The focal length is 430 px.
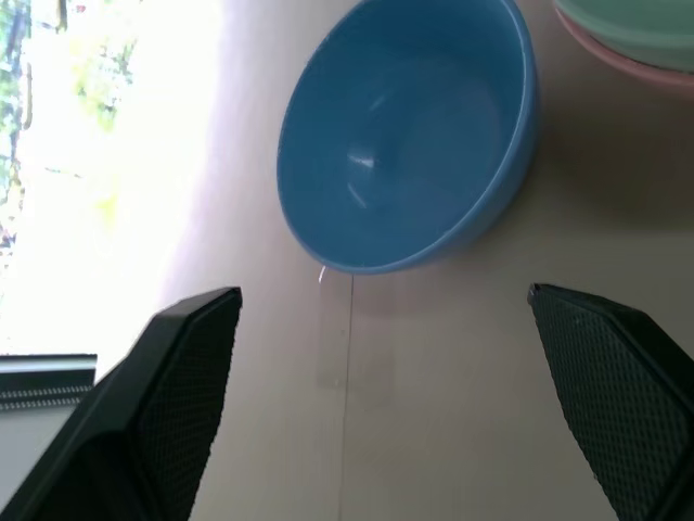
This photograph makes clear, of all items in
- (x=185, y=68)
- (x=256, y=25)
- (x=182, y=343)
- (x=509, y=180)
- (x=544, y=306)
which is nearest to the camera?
(x=182, y=343)

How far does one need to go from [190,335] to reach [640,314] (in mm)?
78

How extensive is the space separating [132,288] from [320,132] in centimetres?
37.5

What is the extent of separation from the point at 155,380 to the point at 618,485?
7.6 cm

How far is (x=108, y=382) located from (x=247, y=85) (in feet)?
1.21

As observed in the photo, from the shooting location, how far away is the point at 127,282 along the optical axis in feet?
1.69

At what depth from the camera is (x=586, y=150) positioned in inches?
6.83

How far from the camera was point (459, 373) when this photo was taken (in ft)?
0.67

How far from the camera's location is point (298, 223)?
21.5 centimetres

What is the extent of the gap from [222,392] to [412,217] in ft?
0.51

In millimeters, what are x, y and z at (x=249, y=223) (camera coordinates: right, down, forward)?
(-78, -32, 347)

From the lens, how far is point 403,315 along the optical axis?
0.760 feet

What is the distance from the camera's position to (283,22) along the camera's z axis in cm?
35.7

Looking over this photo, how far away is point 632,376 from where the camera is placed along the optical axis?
0.07 meters

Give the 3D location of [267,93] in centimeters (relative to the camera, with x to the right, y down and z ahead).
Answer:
(-6.7, -14.3, 35.8)

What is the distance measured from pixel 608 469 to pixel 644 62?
4.48 inches

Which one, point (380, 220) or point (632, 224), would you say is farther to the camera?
point (380, 220)

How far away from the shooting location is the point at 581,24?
13.2 centimetres

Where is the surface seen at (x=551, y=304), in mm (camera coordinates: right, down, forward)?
(44, 9, 92)

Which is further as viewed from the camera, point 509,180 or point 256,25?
point 256,25

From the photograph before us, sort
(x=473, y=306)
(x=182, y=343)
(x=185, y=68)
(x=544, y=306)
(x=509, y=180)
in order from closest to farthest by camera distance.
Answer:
1. (x=182, y=343)
2. (x=544, y=306)
3. (x=509, y=180)
4. (x=473, y=306)
5. (x=185, y=68)

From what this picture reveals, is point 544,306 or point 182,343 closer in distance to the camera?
point 182,343

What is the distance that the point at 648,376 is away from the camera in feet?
0.21
